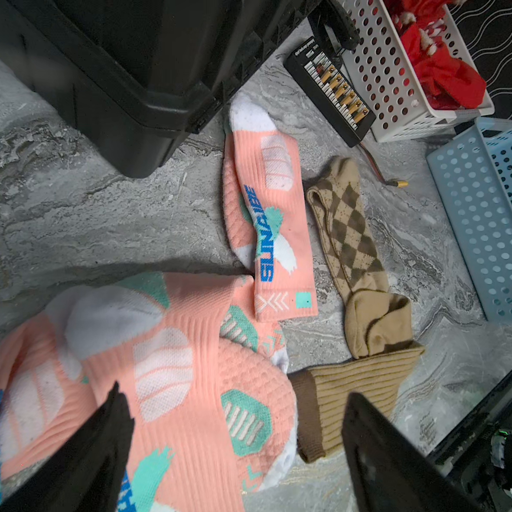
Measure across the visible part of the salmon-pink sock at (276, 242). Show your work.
Actual size ~ 19.6 cm
Endpoints: (259, 107), (287, 318)
Size in pixels = sqrt((287 - 259)**2 + (318 - 107)**2) = 213 px
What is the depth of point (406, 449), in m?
0.069
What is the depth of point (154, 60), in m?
0.141
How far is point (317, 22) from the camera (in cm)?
43.2
